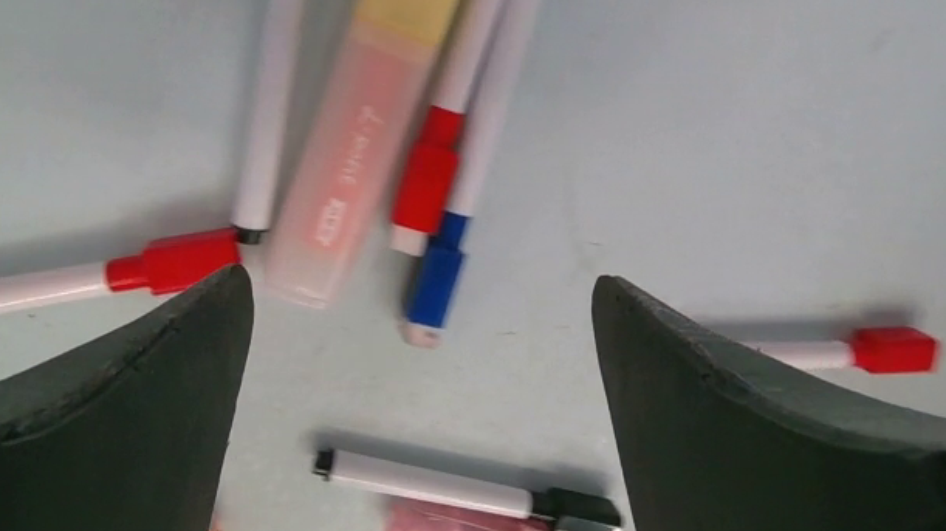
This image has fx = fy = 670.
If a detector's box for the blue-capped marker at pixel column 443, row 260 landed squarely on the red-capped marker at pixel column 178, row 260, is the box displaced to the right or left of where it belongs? left
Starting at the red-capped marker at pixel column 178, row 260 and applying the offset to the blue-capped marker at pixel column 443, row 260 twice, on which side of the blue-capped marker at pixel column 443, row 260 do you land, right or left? right
